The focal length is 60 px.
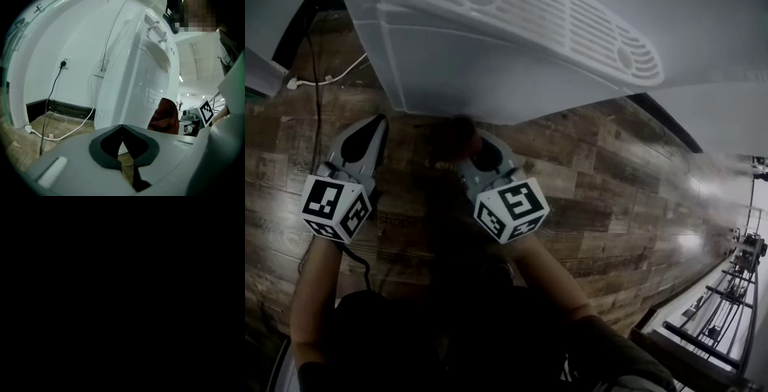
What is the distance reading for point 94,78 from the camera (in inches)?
14.71

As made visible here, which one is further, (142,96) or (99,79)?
(99,79)

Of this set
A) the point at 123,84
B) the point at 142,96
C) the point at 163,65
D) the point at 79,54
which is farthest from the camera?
the point at 79,54

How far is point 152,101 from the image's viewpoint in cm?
21.0

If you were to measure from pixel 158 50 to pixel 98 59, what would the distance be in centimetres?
38.5

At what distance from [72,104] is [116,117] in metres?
0.387

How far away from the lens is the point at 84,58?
0.325 m

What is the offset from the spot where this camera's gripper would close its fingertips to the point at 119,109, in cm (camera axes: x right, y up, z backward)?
(-1.4, 2.1, -3.3)

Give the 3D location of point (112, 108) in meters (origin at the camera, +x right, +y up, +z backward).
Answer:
(-0.024, -0.029, -0.144)

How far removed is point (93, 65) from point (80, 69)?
96 millimetres

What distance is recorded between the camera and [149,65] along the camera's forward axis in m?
0.169

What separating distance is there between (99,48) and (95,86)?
0.983 feet

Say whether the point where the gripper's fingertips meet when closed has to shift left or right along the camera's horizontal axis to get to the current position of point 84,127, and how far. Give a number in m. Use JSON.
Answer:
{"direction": "left", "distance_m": 0.238}

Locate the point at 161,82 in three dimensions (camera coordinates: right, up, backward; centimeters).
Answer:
(17.0, 6.3, -22.0)

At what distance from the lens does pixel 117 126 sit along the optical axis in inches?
3.88

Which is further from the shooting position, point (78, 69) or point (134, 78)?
point (78, 69)

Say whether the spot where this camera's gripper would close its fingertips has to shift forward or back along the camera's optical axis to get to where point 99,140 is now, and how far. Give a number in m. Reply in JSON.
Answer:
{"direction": "back", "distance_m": 0.057}

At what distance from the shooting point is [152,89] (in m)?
0.194

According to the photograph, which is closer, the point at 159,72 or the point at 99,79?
the point at 159,72

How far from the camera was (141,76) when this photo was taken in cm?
15.8

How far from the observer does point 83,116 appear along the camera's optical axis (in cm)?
36.6

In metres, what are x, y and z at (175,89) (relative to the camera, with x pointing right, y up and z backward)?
(0.367, 0.049, -0.315)

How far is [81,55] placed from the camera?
311mm

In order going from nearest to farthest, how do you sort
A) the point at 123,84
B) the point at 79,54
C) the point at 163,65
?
1. the point at 123,84
2. the point at 163,65
3. the point at 79,54

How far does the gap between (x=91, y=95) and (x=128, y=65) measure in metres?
0.349

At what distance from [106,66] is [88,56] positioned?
0.148m

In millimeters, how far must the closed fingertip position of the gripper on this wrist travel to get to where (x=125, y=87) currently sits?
83
